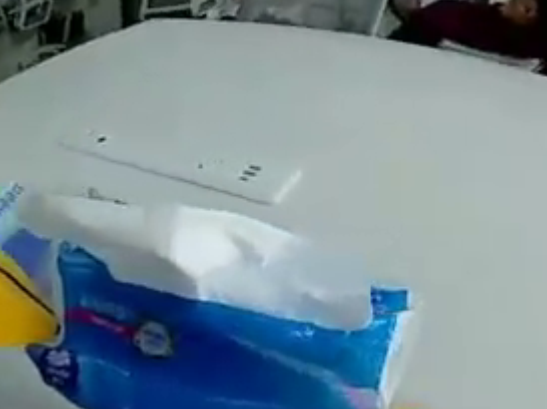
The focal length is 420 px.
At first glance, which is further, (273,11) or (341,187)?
(273,11)

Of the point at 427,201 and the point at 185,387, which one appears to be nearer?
the point at 185,387

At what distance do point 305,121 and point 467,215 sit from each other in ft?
0.722

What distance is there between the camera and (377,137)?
1.443 feet

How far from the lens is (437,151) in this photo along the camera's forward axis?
416 mm

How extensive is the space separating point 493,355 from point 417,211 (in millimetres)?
146

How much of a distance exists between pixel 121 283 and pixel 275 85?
1.511 ft

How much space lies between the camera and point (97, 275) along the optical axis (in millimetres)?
170

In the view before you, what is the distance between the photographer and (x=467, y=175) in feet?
1.231

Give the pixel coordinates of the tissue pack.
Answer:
(223,339)

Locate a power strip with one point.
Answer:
(179, 163)

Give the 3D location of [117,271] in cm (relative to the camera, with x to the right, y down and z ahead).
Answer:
(-6.5, 2.6, 16.5)

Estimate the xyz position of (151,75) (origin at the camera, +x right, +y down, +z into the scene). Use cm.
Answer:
(-20.4, -20.5, 64.7)

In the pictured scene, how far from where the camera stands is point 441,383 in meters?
0.204

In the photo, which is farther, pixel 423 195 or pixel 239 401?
pixel 423 195

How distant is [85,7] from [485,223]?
4.466 m

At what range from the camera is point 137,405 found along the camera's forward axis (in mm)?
145

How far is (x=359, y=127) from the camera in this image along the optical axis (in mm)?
461

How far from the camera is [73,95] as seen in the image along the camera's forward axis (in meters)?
0.610
